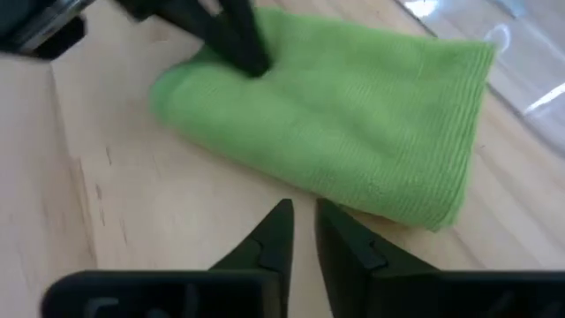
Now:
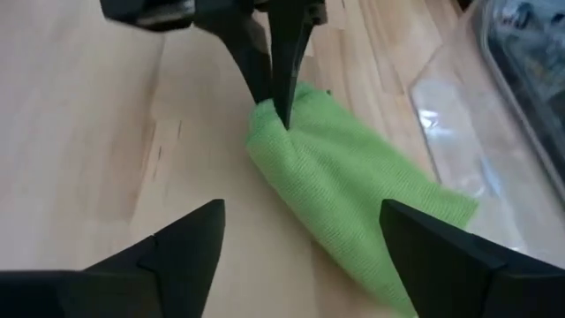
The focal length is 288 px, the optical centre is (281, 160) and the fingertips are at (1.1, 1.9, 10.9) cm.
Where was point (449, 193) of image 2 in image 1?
[452, 52]
